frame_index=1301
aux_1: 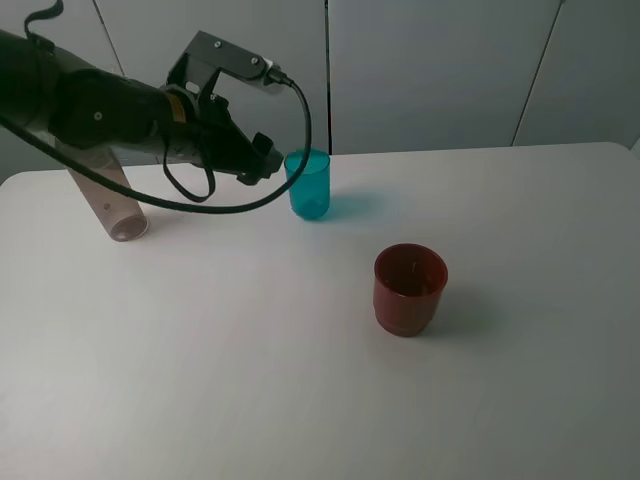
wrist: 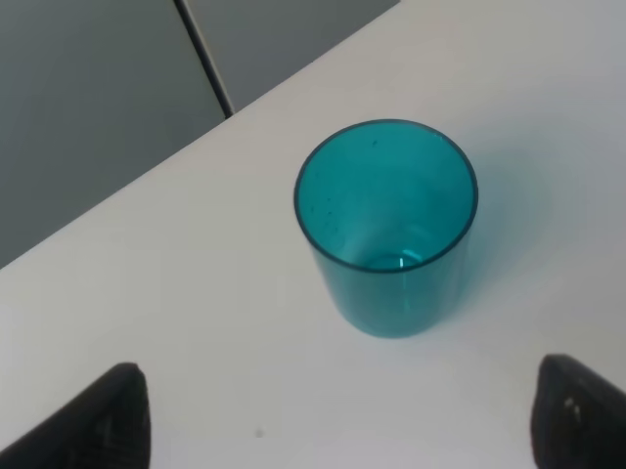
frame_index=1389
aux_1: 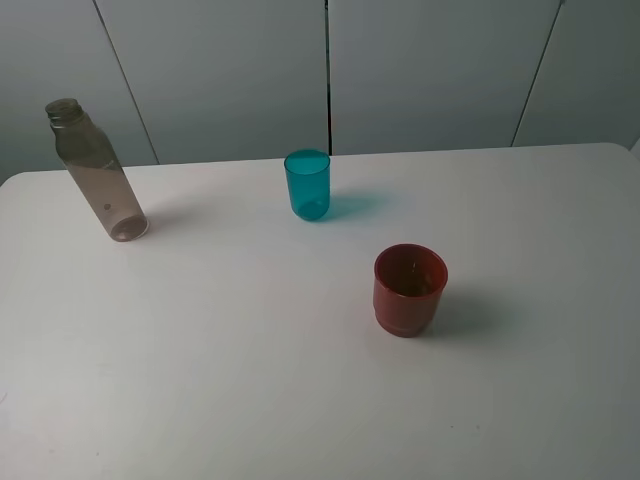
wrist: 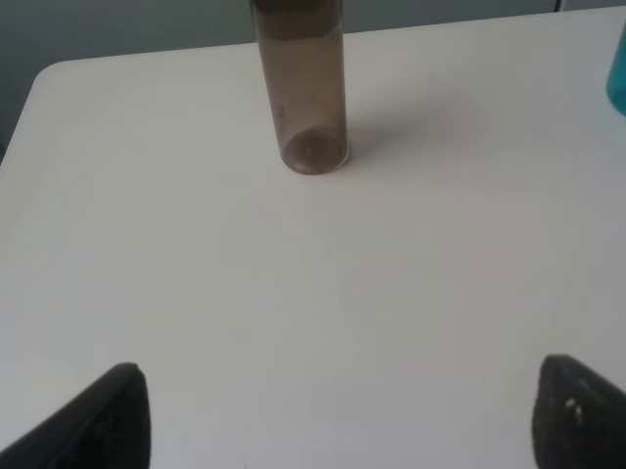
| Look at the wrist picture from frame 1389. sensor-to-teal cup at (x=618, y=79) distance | 545 millimeters |
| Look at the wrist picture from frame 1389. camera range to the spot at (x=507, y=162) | 518 millimeters |
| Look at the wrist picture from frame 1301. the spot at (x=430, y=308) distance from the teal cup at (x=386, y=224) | 52 millimeters |
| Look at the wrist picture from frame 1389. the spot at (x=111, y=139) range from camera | 570 millimeters |
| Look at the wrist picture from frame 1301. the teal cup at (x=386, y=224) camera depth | 305 millimeters |
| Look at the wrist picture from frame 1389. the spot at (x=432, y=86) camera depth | 592 millimeters |
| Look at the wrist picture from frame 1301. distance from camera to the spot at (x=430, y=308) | 274 millimeters |
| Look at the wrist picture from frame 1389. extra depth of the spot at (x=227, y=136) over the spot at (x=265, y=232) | 78 millimeters |
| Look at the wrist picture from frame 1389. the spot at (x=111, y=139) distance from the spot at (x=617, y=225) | 449 millimeters |
